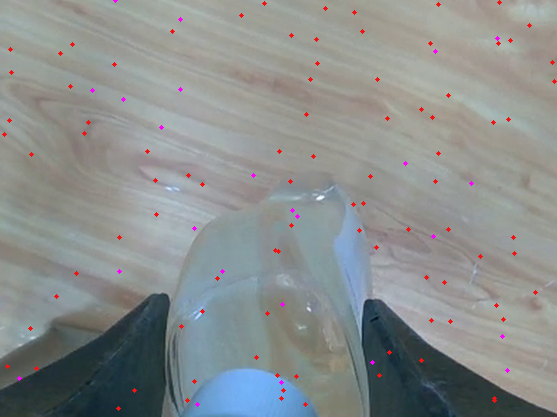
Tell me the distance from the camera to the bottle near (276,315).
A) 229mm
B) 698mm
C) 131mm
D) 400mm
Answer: C)
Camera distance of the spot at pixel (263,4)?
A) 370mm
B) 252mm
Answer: A)
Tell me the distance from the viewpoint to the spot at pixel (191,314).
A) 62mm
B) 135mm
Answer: B)
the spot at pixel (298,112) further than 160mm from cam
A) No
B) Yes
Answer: B)
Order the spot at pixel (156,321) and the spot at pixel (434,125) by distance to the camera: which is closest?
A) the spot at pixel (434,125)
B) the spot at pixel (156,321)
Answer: B)
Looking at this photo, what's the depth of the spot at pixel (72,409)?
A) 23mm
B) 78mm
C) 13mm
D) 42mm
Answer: B)
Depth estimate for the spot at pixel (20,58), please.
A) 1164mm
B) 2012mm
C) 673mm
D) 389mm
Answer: D)
